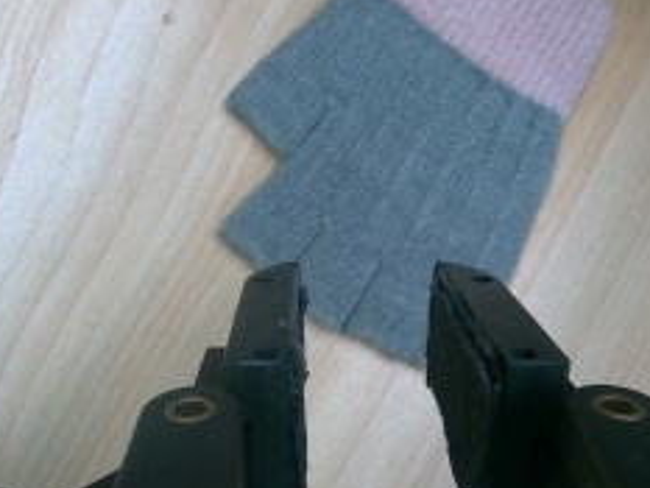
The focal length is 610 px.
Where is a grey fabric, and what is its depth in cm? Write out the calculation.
Position in the image: (405, 185)
Endpoints: (243, 84), (512, 269)
Apparent size = √((512 − 243)² + (269 − 84)²) = 326 px
Real size ≈ 10.9 cm
Depth = focal length × real size / apparent size = 610 × 10.9 / 326 = 20.4 cm
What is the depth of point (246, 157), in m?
0.197
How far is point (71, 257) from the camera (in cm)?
18.4
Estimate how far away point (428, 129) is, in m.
0.201
